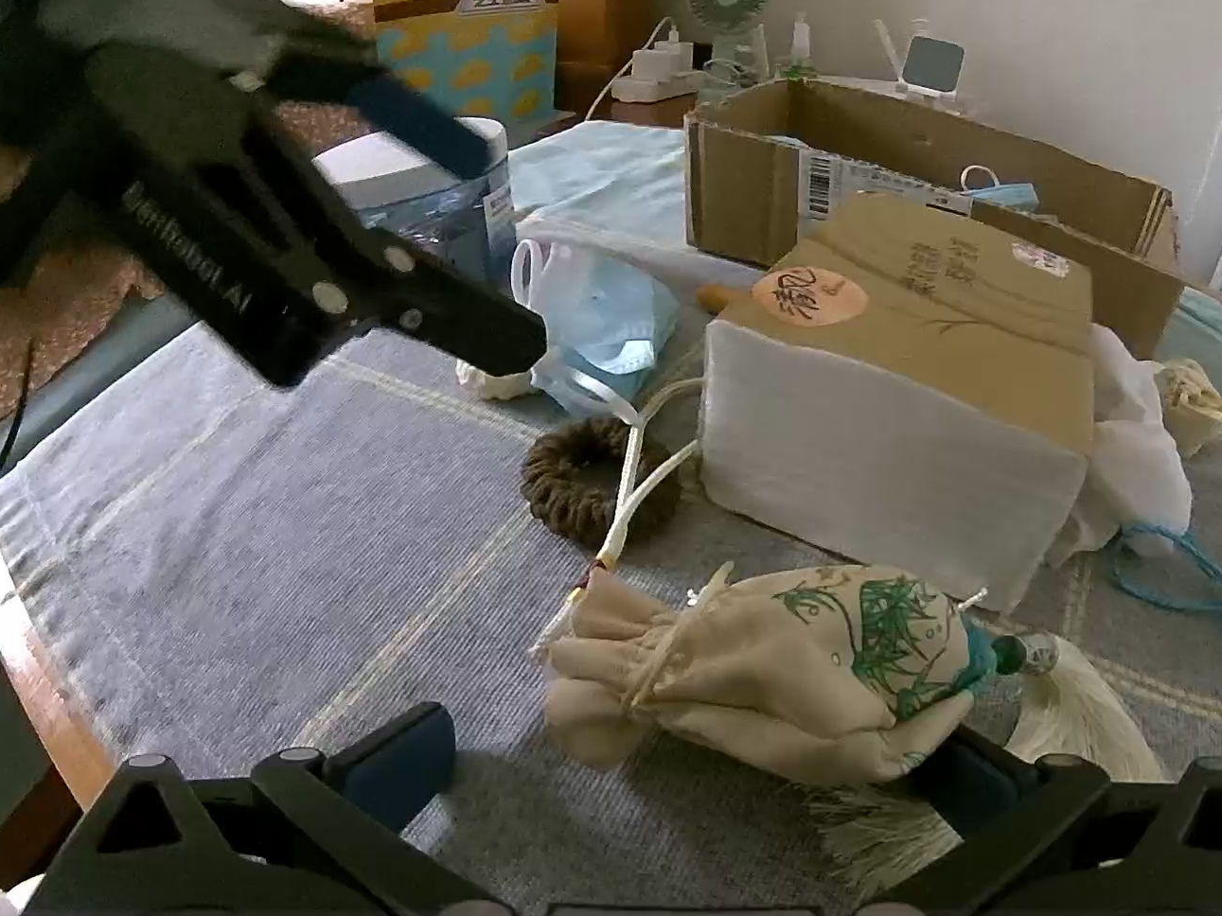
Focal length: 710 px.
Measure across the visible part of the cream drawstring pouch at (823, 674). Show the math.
Physical span: about 7.8 cm
Edge pixels: (550, 671), (981, 677)
Span in pixels = sqrt((981 - 550)^2 + (677 - 671)^2) = 431 px
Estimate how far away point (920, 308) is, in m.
0.168
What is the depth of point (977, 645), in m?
0.118
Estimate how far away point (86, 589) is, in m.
0.172
